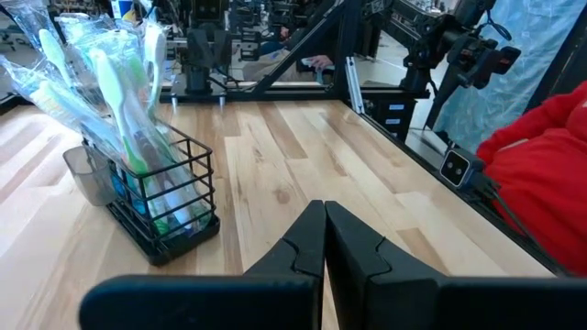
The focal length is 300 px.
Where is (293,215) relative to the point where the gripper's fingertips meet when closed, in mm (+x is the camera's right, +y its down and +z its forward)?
(-13, 41, 261)

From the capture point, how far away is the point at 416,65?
0.806 meters

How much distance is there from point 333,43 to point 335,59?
0.134ft

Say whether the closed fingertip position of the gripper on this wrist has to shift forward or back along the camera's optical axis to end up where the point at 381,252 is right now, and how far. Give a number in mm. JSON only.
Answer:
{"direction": "back", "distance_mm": 42}

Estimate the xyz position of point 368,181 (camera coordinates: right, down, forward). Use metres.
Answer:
(0.110, 0.021, 0.450)

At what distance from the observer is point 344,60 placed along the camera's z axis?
743mm

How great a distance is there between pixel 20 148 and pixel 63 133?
0.068 meters

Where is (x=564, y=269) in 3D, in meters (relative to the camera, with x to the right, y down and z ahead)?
(0.291, 0.111, 0.319)

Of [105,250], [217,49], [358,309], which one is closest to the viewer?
[358,309]

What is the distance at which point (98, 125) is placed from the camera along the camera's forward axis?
213 mm

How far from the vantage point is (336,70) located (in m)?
0.756

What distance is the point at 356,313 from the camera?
0.222 ft

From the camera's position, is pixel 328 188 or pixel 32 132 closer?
pixel 328 188

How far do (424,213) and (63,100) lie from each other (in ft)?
1.288

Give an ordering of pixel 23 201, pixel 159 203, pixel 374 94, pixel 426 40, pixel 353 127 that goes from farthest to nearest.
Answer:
pixel 374 94, pixel 426 40, pixel 353 127, pixel 23 201, pixel 159 203

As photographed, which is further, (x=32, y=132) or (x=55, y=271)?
(x=32, y=132)

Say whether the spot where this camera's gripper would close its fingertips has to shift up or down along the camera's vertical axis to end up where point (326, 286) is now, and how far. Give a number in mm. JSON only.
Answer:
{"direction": "down", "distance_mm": 94}

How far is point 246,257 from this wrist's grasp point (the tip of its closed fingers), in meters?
0.220

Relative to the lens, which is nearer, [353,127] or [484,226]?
[484,226]

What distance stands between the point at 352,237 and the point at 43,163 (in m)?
0.531

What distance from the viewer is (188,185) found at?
28.8cm

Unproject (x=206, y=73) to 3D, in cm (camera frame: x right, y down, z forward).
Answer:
(-20.9, -22.1, 69.5)

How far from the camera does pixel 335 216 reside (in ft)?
0.296

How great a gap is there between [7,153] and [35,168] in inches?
3.06

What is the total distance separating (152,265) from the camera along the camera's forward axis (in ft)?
0.936

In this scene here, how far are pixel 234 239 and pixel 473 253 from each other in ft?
0.884

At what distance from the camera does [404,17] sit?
2.363ft
